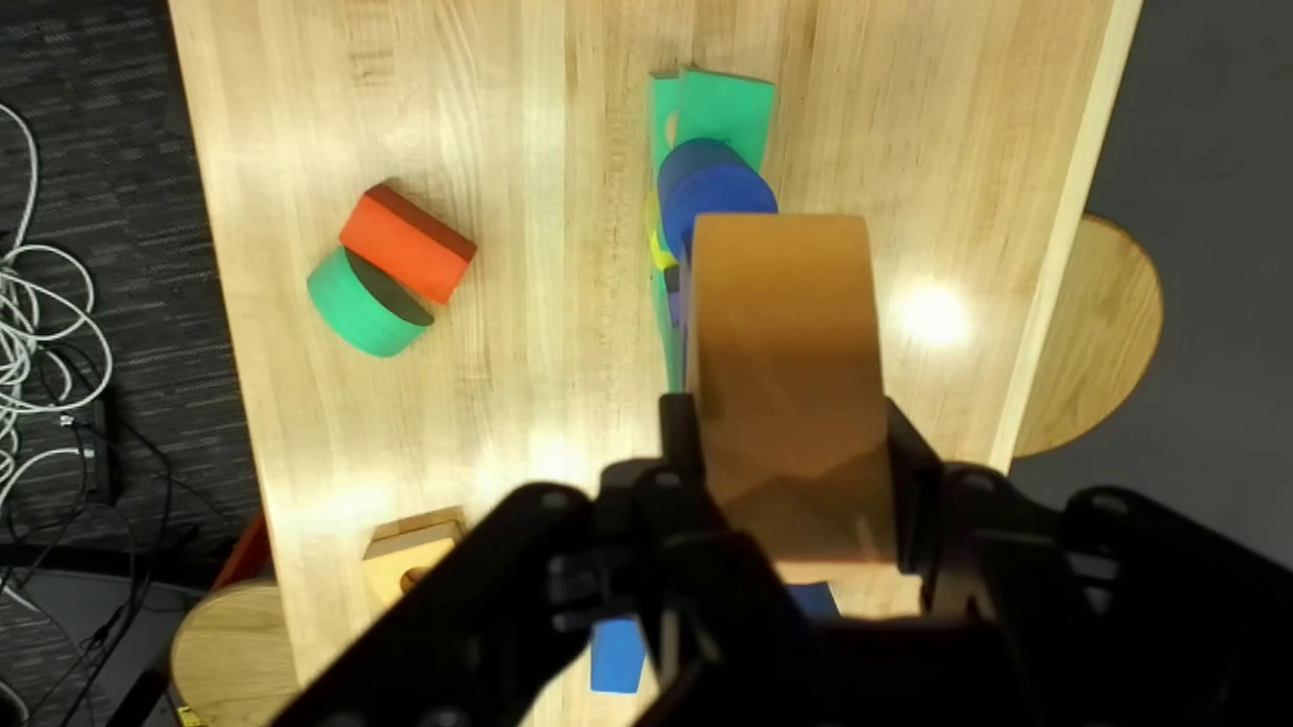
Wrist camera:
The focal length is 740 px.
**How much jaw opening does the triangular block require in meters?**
about 0.040 m

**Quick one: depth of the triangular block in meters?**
about 0.155 m

